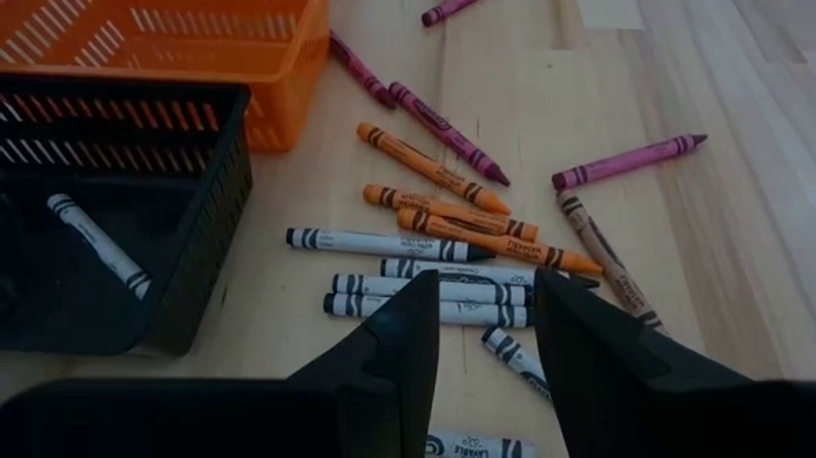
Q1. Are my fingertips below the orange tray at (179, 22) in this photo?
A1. Yes.

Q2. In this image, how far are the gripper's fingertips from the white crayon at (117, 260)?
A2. I'd put it at 167 mm.

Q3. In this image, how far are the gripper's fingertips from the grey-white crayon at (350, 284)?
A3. I'd put it at 90 mm.

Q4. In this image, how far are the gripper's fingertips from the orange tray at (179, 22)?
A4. I'd put it at 277 mm.

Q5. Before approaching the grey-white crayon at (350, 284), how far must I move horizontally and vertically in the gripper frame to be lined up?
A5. The gripper should go 50 mm to the left and 37 mm down.

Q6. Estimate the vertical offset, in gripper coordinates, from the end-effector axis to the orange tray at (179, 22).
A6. The gripper's vertical error to the orange tray at (179, 22), expressed in its own frame, is 69 mm up.

